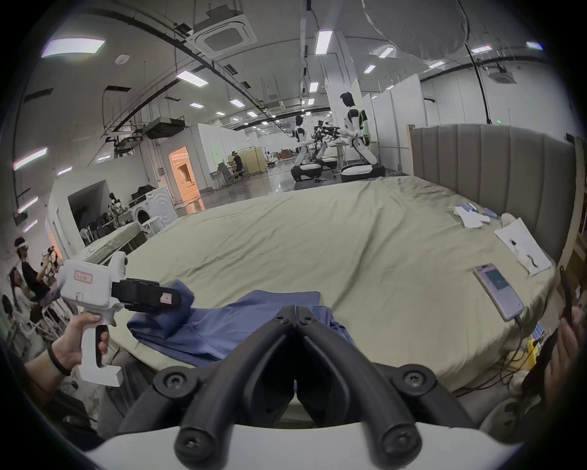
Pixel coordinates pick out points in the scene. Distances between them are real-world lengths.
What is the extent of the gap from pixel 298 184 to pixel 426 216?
3.643m

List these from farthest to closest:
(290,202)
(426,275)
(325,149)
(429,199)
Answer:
1. (325,149)
2. (290,202)
3. (429,199)
4. (426,275)

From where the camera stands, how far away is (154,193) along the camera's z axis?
7.108 ft

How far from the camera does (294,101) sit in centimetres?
675.9

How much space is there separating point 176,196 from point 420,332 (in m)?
8.813

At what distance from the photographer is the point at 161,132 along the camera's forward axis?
15.540ft

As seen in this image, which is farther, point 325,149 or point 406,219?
point 325,149

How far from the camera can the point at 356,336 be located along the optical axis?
0.789 ft

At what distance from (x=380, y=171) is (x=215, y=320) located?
9.043 feet

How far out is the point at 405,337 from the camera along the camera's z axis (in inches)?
8.25

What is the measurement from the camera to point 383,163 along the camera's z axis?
3.691 m

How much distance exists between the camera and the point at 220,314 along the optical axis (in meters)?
0.312

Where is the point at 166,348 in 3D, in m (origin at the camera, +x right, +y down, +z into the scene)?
(-0.259, 0.231, 0.243)

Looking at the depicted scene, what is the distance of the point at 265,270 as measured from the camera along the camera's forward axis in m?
0.449

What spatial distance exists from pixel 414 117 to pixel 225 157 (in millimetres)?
7698

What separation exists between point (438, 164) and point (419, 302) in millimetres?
929

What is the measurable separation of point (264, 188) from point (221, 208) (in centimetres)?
361.5

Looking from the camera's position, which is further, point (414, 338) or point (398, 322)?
point (398, 322)

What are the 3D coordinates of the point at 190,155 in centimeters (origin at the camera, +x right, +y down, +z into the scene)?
(-437.7, -340.9, 613.0)

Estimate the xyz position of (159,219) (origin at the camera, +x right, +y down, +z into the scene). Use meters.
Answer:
(-1.961, -0.231, 2.061)

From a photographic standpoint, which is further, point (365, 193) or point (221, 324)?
point (365, 193)

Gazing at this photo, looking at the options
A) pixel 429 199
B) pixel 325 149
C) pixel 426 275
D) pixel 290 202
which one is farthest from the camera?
pixel 325 149

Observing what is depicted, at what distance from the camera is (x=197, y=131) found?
5.612 metres
